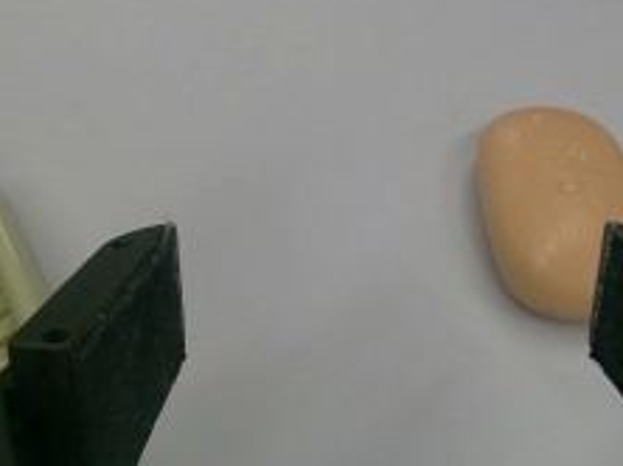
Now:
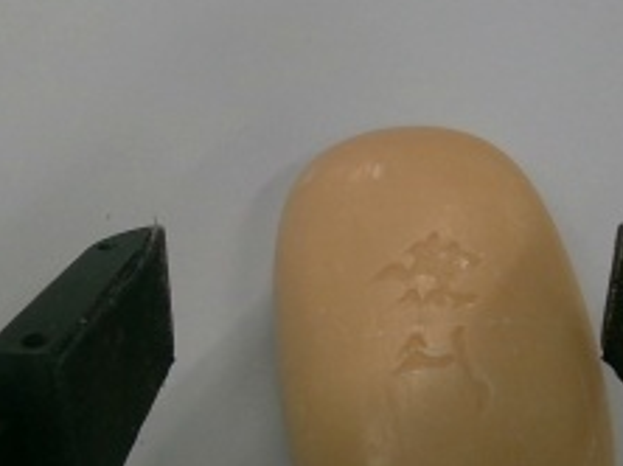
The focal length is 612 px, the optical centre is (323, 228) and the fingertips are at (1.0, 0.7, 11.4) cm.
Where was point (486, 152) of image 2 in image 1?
[592, 122]
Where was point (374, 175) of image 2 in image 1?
[534, 121]
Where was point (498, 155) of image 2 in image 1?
[597, 124]
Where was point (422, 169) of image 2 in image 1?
[558, 121]
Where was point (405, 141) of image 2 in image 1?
[547, 110]
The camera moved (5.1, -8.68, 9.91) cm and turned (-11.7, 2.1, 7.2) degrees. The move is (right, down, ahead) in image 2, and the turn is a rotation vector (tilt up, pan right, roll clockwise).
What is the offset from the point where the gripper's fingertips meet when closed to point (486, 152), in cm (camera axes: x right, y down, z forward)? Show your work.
In image 1: (592, 122)
Lens distortion: small
Corrected for the turn = (592, 122) rotated by (11.7, -2.1, -7.2) degrees = (558, -44)
Shift in y = -44 - 152 = -196 px
Pixels from centre = -44 - 228 = -272 px
Depth = (focal length · move down - pixels from centre · move ahead) / shift = (612 · (-8.68) - (-272) · 9.91) / (-196) = (-5312.16 - (-2695.52)) / (-196) = -2616.64 / (-196) = 13.4 cm
Right of the camera = (x - centre x) · depth / focal length = (486 - 323) · 13.4 / 612 = 3.6 cm
Down from the camera = (y - centre y) · depth / focal length = (152 - 228) · 13.4 / 612 = -1.7 cm
Offset = (right, down, depth) - fingertips = (3.6, -1.7, 13.4) - (1.0, 0.7, 11.4) = (2.6, -2.4, 2.0) cm
If I closed now, would that point be between the fingertips? no
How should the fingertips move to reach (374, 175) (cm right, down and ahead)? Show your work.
In image 1: (534, 121)
Lens distortion: small
Corrected for the turn = (534, 121) rotated by (11.7, -2.1, -7.2) degrees = (498, -38)
Shift in y = -38 - 175 = -213 px
Pixels from centre = -38 - 228 = -266 px
Depth = (focal length · move down - pixels from centre · move ahead) / shift = (612 · (-8.68) - (-266) · 9.91) / (-213) = (-5312.16 - (-2636.06)) / (-213) = -2676.1 / (-213) = 12.6 cm
Right of the camera = (x - centre x) · depth / focal length = (374 - 323) · 12.6 / 612 = 1.1 cm
Down from the camera = (y - centre y) · depth / focal length = (175 - 228) · 12.6 / 612 = -1.1 cm
Offset = (right, down, depth) - fingertips = (1.1, -1.1, 12.6) - (1.0, 0.7, 11.4) = (0.1, -1.8, 1.2) cm
If I closed now, would that point be between the fingertips? no
